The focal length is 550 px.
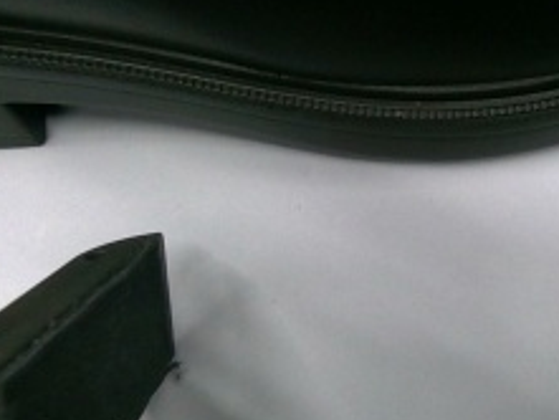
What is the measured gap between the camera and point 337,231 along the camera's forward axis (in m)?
0.141

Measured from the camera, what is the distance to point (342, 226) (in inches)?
5.59

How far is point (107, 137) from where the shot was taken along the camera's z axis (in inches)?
6.63

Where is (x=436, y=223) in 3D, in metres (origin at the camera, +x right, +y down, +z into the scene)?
(0.041, 0.004, 0.139)

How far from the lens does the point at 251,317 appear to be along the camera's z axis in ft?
0.430

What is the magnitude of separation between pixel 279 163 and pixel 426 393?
0.240 ft

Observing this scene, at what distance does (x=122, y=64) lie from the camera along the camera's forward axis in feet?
0.435

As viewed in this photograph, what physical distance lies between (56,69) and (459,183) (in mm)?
103

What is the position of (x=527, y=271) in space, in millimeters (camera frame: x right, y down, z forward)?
(64, 16, 133)

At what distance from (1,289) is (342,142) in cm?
8.9

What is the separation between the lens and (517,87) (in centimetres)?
12.6

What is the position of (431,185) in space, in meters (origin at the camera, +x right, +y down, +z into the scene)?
(0.042, -0.007, 0.149)

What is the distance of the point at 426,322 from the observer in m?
0.124

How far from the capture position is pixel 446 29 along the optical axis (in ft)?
0.407

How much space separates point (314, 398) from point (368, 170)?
0.212 feet

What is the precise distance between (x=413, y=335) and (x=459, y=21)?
7.4cm

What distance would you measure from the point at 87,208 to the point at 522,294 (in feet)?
0.380

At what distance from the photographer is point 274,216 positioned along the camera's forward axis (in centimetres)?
14.6
